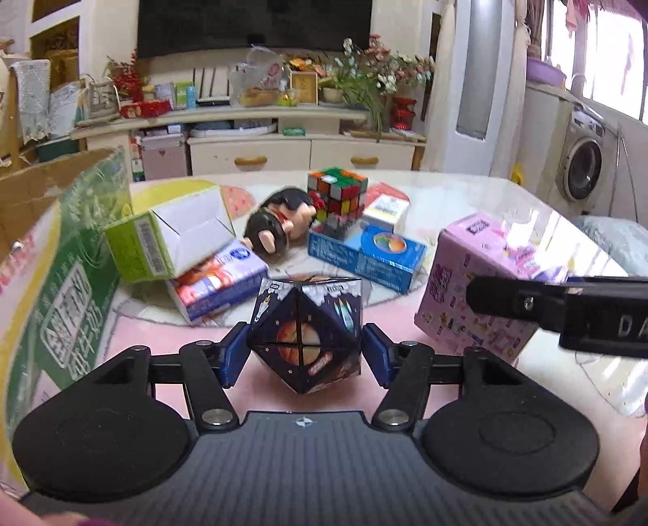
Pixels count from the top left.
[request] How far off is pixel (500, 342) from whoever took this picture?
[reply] 12.5 centimetres
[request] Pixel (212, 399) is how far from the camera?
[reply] 6.8 centimetres
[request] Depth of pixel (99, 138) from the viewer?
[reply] 100.0 centimetres
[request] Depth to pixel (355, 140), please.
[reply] 123.9 centimetres
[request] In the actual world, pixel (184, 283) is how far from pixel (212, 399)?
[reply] 14.0 centimetres
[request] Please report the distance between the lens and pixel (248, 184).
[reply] 40.1 centimetres
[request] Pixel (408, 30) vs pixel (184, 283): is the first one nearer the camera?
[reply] no
